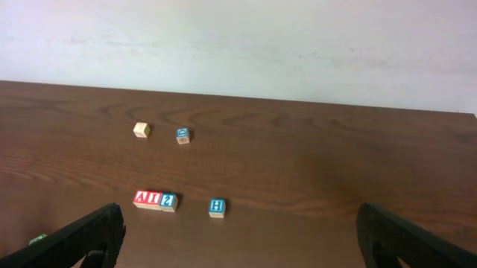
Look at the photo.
From the fingertips, the distance to the block near (218, 202) comes to 44 centimetres.
